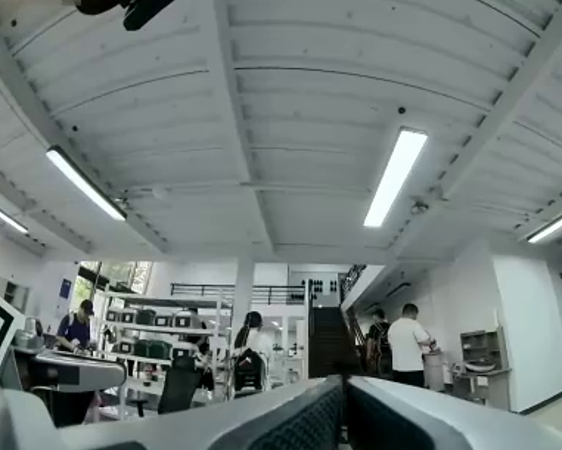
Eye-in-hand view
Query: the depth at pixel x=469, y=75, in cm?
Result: 114.4 centimetres
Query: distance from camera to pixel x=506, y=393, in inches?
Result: 54.6 inches
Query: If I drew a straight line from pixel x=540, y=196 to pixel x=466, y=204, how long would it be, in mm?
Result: 1145 millimetres
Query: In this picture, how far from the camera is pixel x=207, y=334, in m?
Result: 2.770 metres
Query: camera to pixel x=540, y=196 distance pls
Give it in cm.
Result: 174.3 centimetres
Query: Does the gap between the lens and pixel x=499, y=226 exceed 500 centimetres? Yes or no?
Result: no
